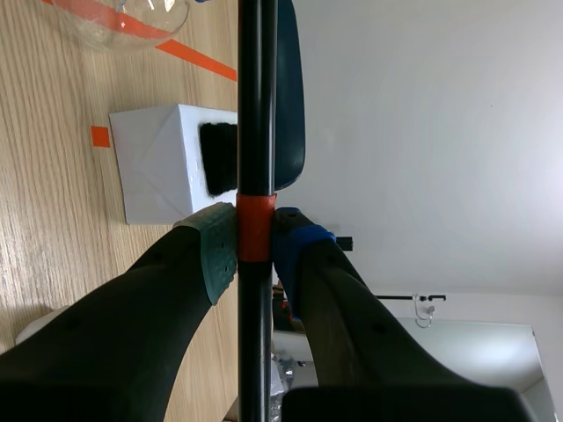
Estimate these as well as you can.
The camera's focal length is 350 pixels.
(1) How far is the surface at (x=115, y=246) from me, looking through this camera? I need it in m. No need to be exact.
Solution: 0.33 metres
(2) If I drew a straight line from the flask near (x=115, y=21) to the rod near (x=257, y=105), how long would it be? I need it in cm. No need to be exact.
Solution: 25 centimetres
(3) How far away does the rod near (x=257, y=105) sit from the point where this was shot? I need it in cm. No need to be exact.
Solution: 11 centimetres
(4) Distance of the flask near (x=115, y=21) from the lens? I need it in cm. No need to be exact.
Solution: 28 centimetres
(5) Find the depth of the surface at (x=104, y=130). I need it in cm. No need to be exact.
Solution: 33 centimetres
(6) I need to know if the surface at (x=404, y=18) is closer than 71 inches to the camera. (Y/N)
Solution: Y
